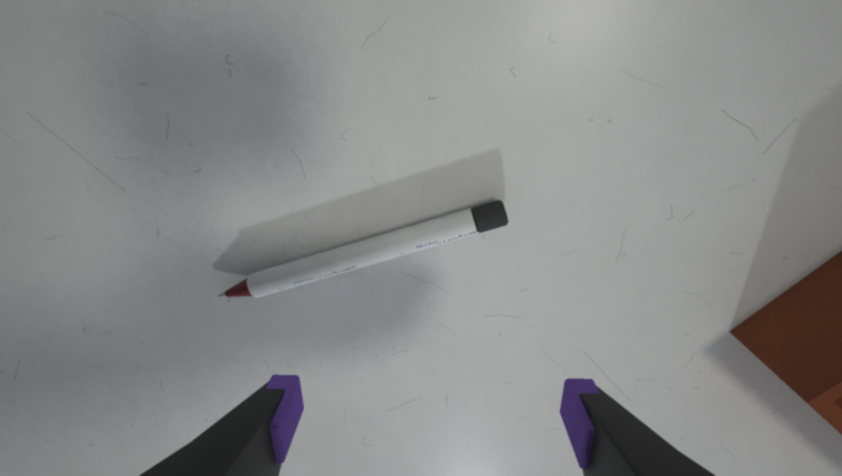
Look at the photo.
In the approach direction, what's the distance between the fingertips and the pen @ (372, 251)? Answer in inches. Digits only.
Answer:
3.1
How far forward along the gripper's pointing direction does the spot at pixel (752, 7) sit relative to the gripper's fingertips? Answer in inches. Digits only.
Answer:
3.5
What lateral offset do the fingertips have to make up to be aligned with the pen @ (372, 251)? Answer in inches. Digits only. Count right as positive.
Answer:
-1.0
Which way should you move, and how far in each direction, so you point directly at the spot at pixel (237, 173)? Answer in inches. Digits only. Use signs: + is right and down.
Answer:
-3.1, -1.2
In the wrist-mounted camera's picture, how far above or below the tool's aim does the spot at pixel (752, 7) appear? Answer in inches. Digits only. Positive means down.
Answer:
-3.6
